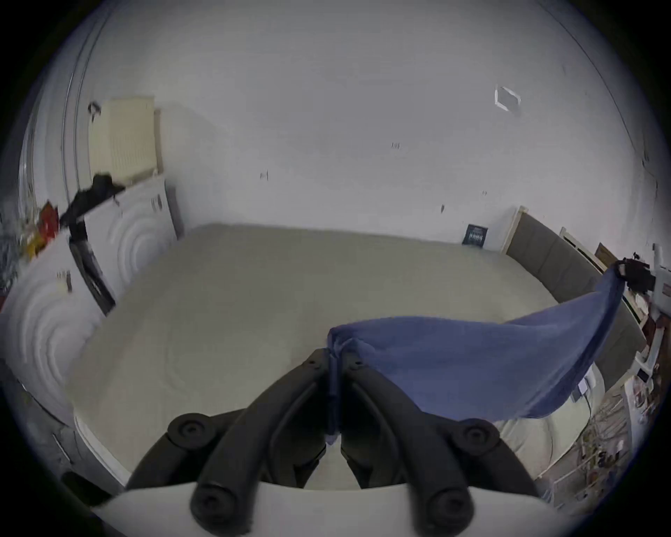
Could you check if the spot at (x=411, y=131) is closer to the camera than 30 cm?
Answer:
No.
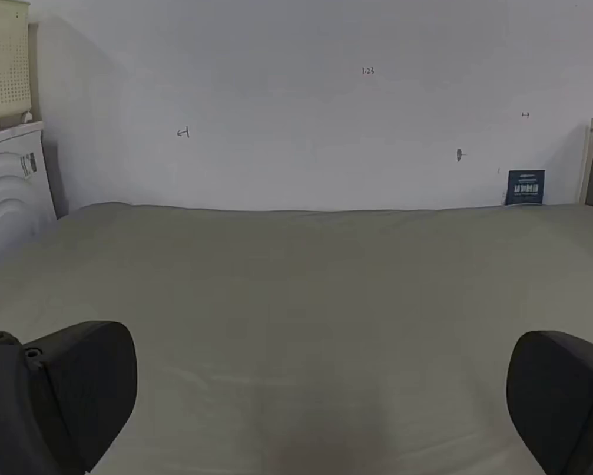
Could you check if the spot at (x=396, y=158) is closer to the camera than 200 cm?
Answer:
Yes.
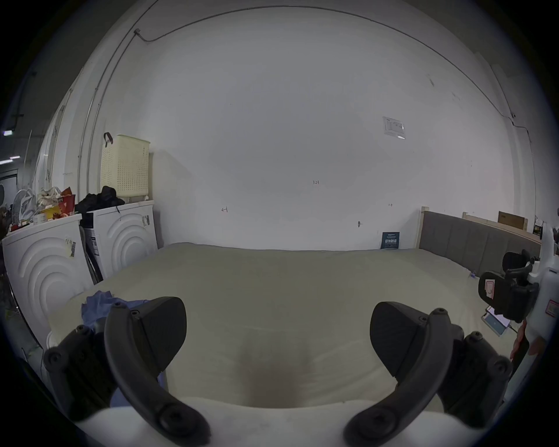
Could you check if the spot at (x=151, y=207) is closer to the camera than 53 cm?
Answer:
No.
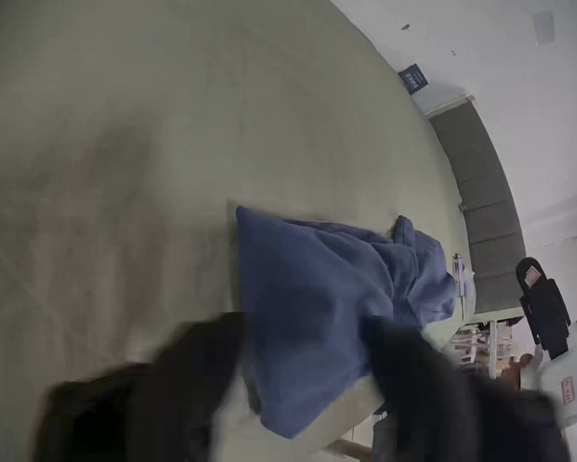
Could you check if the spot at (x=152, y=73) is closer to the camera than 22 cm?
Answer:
Yes.
